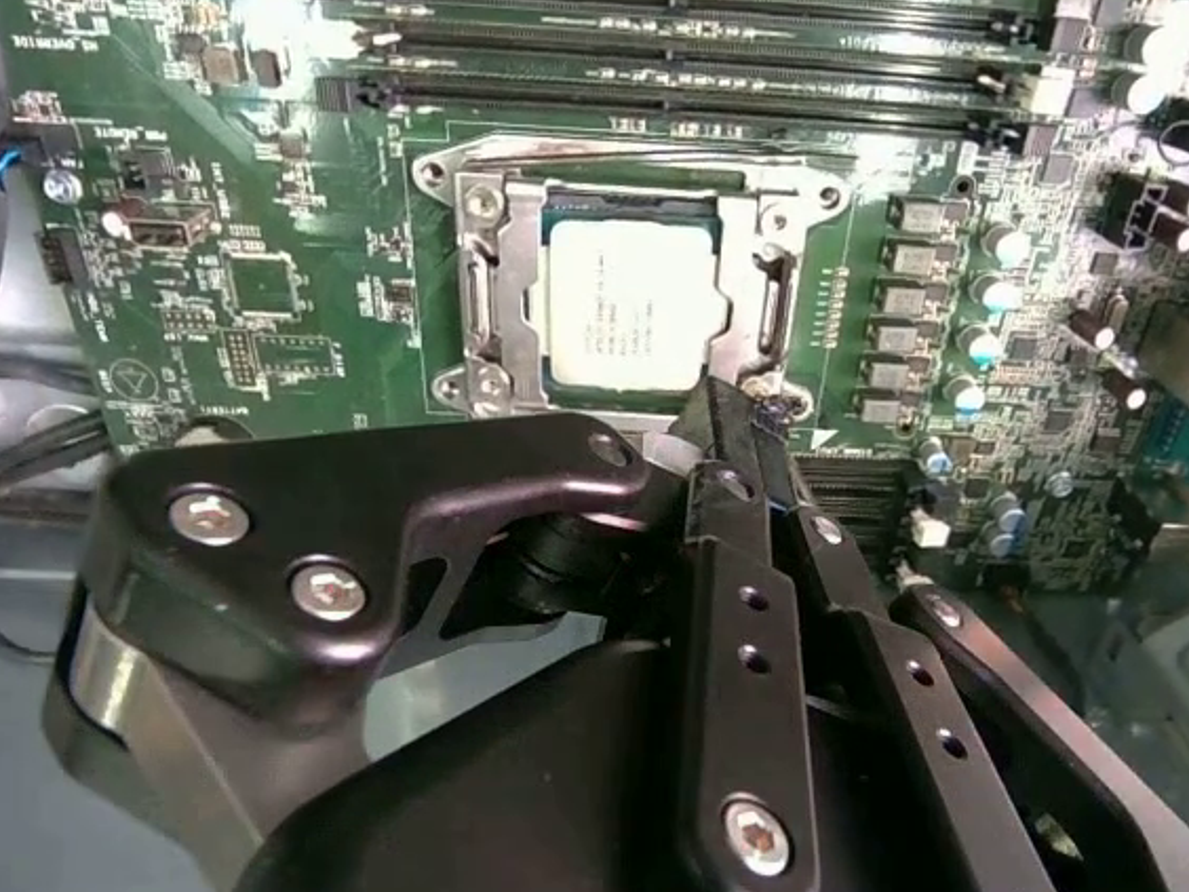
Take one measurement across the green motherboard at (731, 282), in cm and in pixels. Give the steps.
Actual span ≈ 28.3 cm
Opposite edges: (57, 282), (1183, 282)
Span in the image = 1183 − 57 = 1126 px
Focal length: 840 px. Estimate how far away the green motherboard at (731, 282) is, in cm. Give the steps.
Distance from the camera = focal length × actual span / span in the image = 840 × 28.3 / 1126 = 21.1 cm
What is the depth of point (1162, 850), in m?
0.09
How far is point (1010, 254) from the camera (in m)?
0.20
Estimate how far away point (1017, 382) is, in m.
0.23
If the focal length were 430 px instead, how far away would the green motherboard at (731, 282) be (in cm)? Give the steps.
Distance from the camera = focal length × actual span / span in the image = 430 × 28.3 / 1126 = 10.8 cm
